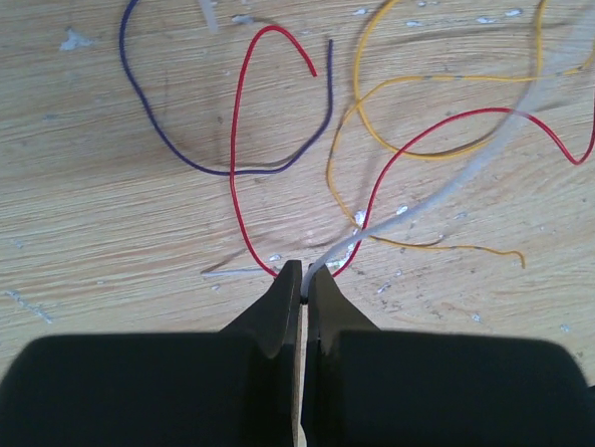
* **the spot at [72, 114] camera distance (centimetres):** 16.6
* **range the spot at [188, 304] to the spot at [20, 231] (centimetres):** 8.5
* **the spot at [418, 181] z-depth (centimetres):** 21.5
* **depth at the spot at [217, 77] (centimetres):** 17.3
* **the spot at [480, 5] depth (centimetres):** 18.6
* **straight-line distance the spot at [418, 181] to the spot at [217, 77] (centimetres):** 11.8
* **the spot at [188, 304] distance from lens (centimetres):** 21.3
